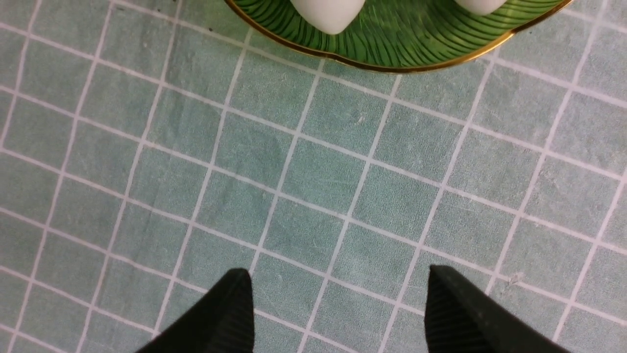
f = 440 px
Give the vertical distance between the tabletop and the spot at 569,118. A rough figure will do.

0 centimeters.

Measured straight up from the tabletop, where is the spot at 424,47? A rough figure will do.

2 centimeters.

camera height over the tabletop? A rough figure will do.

29 centimeters.

